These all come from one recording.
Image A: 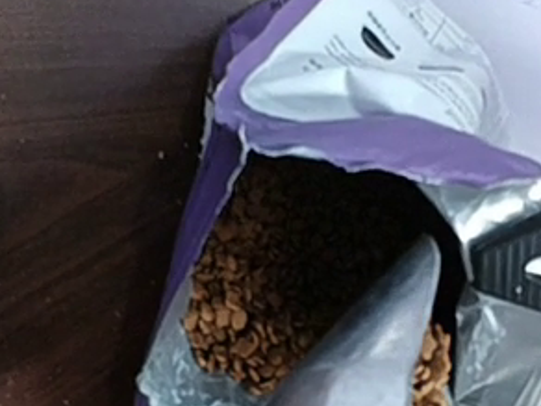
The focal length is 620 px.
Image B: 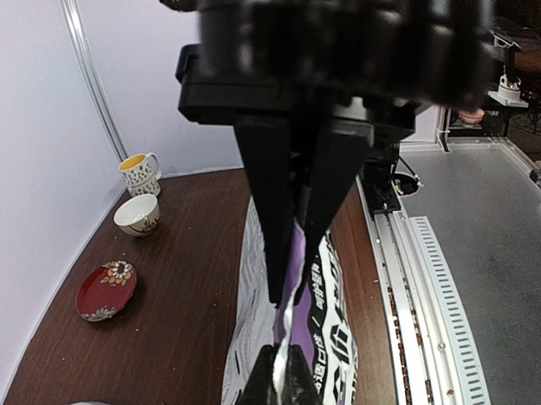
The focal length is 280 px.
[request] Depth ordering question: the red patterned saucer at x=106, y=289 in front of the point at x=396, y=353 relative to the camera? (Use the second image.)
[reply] no
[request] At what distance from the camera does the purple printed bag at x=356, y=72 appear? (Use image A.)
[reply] 0.194 metres
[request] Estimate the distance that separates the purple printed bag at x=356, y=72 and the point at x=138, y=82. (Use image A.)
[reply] 0.153 metres
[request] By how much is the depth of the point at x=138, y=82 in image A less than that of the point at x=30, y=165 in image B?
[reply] 0.188 metres
